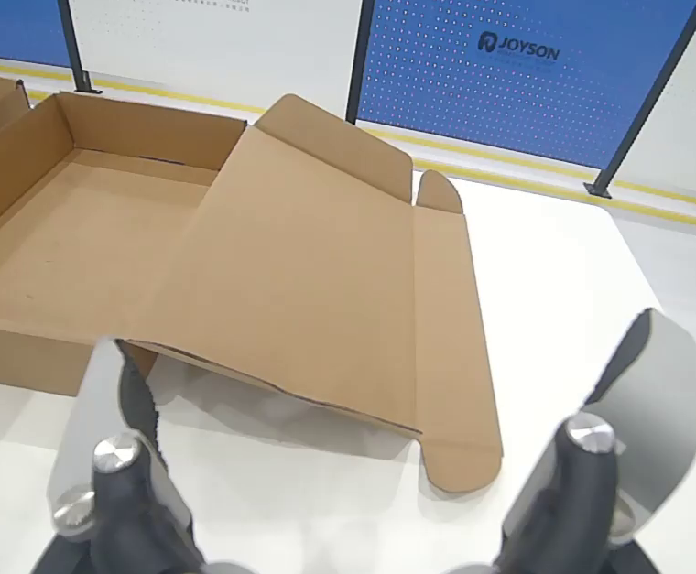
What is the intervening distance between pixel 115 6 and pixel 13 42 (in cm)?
68.0

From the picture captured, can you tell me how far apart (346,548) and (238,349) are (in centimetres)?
13.8

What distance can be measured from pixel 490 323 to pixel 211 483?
27.4cm

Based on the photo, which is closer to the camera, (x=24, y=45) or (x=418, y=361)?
(x=418, y=361)

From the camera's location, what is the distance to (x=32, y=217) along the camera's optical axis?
1.382 ft

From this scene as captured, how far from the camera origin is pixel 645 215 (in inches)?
90.54

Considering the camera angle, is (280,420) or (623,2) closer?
(280,420)

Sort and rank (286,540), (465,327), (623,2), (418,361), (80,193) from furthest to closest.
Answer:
(623,2) → (80,193) → (465,327) → (418,361) → (286,540)

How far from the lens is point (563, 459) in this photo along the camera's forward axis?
0.073 metres

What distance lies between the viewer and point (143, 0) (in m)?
2.175

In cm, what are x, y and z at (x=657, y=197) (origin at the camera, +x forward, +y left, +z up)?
(248.7, -179.6, 52.0)

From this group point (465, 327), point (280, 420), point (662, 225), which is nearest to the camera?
point (280, 420)

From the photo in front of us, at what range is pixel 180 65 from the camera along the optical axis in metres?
2.381

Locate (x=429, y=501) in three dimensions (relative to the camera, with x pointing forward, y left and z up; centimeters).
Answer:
(27.5, -5.4, -14.0)

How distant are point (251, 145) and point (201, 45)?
7.365 ft

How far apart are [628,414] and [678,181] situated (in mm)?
3017

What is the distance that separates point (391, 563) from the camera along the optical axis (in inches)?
9.67

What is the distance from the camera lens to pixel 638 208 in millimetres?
2346

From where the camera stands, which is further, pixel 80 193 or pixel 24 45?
pixel 24 45

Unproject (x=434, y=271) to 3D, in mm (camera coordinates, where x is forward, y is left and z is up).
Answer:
(443, -88, 15)

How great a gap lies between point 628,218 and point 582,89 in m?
0.694

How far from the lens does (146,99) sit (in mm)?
2463

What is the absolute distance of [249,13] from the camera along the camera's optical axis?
7.120ft
